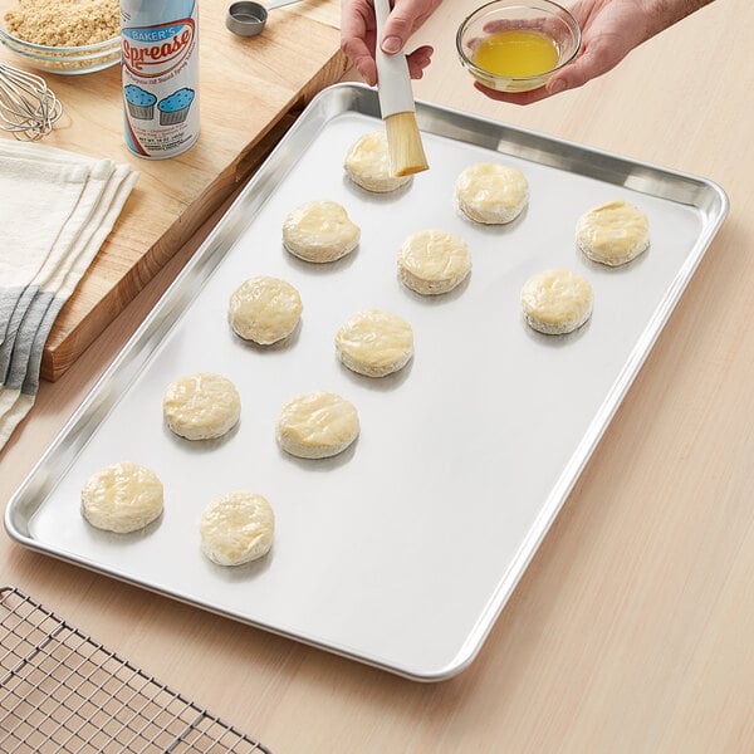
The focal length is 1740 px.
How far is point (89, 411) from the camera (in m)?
1.383
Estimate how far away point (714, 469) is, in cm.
138.7
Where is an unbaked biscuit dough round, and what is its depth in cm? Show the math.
Pixel: (122, 498)
Edges: (82, 505), (162, 490)
Size in the image = √((162 − 82)² + (505 − 490)²) = 81 px
Real size ≈ 6.2 cm
Distance = focal length × real size ÷ size in the image = 1740 × 6.2 ÷ 81 = 133.2 cm
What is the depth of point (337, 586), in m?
1.294
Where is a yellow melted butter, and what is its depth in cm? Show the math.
Pixel: (515, 53)
Edges: (474, 53), (557, 53)
Size in the image = 557 − 474 = 83 px
Real size ≈ 6.8 cm
Distance = focal length × real size ÷ size in the image = 1740 × 6.8 ÷ 83 = 142.6 cm
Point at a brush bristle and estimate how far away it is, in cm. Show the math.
Pixel: (405, 145)
Edges: (398, 113), (410, 174)
Size in the image = √((410 − 398)² + (174 − 113)²) = 62 px
Real size ≈ 4.8 cm
Distance = focal length × real size ÷ size in the image = 1740 × 4.8 ÷ 62 = 134.7 cm
